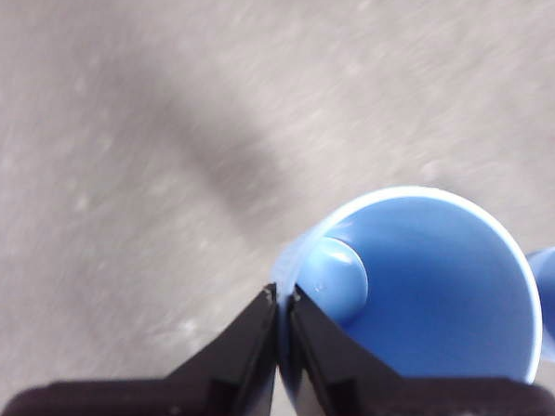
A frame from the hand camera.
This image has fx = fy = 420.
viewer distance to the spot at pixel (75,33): 18 inches
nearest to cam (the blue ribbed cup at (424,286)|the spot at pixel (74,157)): the blue ribbed cup at (424,286)
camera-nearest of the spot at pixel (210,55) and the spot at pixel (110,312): the spot at pixel (110,312)
